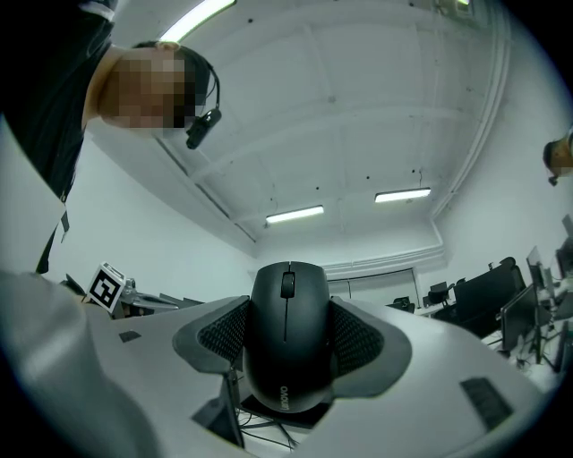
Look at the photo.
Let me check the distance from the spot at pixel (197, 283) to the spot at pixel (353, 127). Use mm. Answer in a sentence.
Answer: The distance separating the spot at pixel (197, 283) and the spot at pixel (353, 127) is roughly 3801 millimeters.
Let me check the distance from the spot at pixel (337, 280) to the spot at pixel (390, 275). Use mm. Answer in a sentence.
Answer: The distance separating the spot at pixel (337, 280) and the spot at pixel (390, 275) is roughly 1514 millimeters.
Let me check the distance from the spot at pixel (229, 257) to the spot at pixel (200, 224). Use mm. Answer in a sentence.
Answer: The distance separating the spot at pixel (229, 257) and the spot at pixel (200, 224) is roughly 1060 millimeters.
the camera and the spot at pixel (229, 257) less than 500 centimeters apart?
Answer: yep
